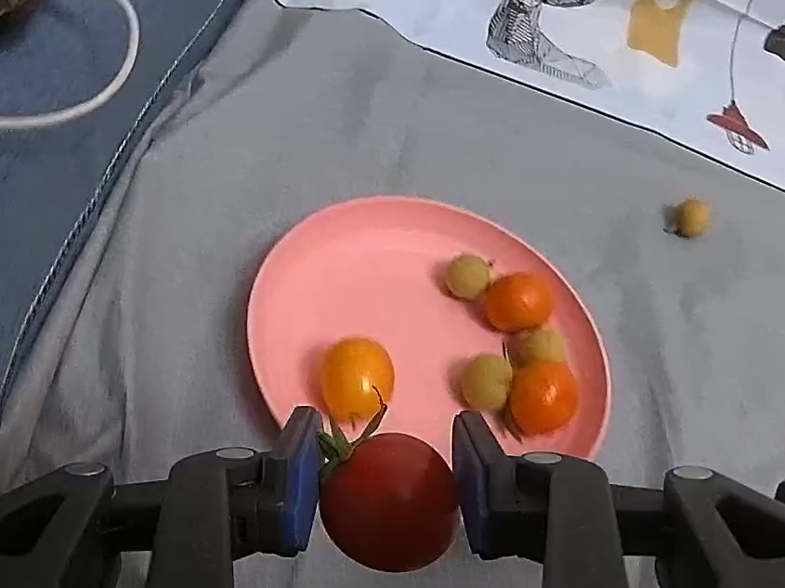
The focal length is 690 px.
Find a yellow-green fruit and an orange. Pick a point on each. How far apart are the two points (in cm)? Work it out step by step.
Yellow-green fruit: at (490, 372), depth ≈ 34.5 cm
Orange: at (546, 393), depth ≈ 33.4 cm
Offset across the image ≈ 2.9 cm
Depth offset = 34.5 - 33.4 = 1.1 cm
Straight-line distance = √(offset across the image² + depth offset²) = √(2.9² + 1.1²) = 3.1 cm
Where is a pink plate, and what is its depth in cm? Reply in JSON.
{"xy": [360, 267], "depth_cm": 38.6}
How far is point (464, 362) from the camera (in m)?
0.366
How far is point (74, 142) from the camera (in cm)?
28.7
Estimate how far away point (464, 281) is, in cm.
38.6
